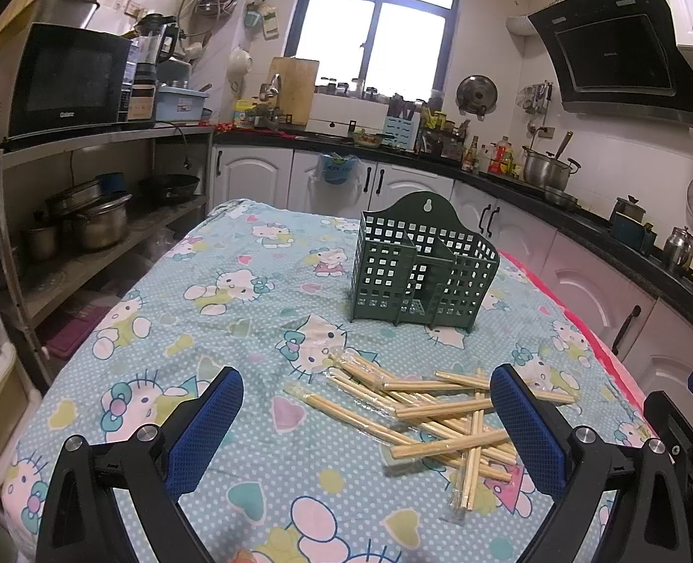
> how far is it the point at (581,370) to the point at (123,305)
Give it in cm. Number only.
64.8
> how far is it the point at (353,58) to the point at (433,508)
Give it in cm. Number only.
229.5
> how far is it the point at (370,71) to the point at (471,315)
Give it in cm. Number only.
201.7
